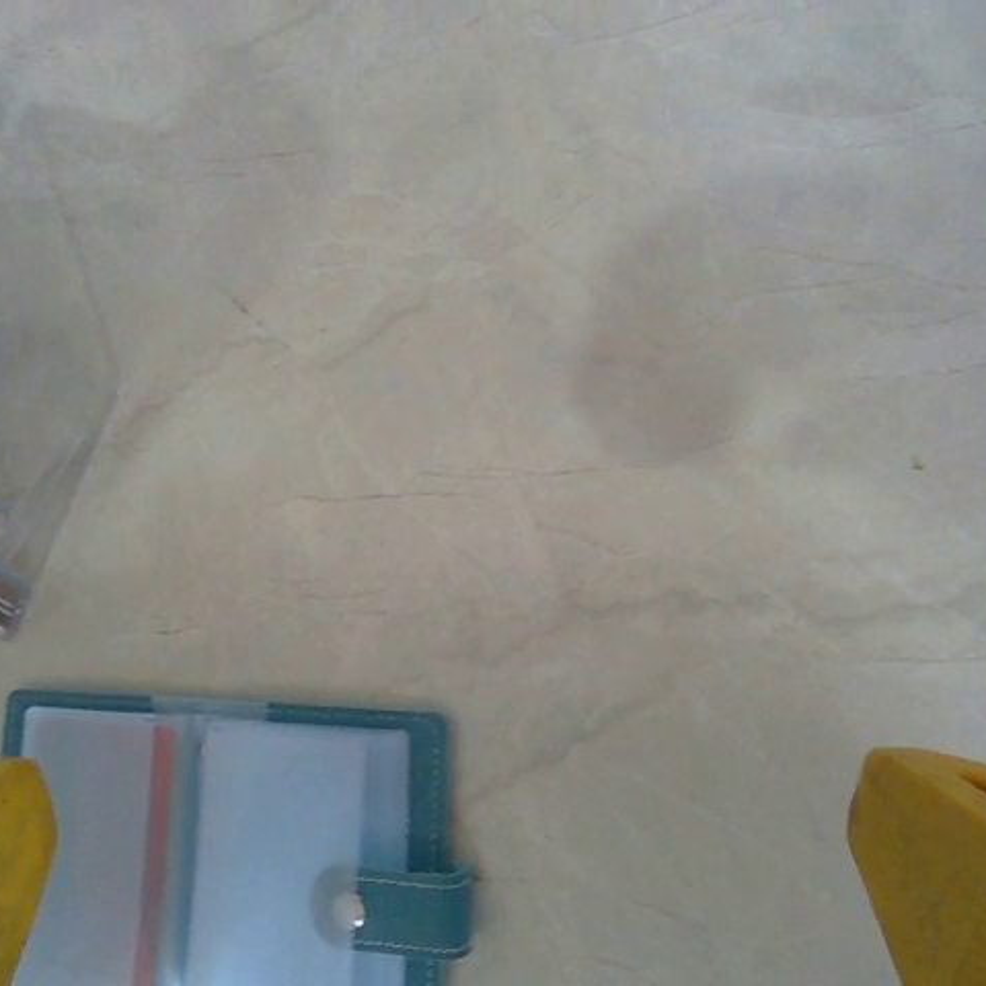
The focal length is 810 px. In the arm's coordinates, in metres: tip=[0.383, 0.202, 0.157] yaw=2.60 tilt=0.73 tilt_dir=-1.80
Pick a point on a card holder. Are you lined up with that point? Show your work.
Card holder: pixel (255, 843)
Where the gripper would land if it went straight down: (584, 731)
Offset right in the picture ≈ -0.097 m
Offset up in the picture ≈ -0.033 m
Picture right, in the arm's axes = (cos(yaw), sin(yaw)) = (cos(2.60), sin(2.60)) = (-0.857, 0.516)
Picture up, in the arm's axes = (-sin(yaw), cos(yaw)) = (-0.516, -0.857)
Move = offset right · picture right + offset up · picture up = -0.097 · (-0.857, 0.516) + (-0.033) · (-0.516, -0.857) = (0.100, -0.022) m
Goal = tip + move = (0.383, 0.202) + (0.100, -0.022) = (0.483, 0.180) m
Length of the move = √(0.100² + (-0.022)²) = 0.102 m
Lined up (within 0.02 m)? 0.102 ≥ 0.02, so no
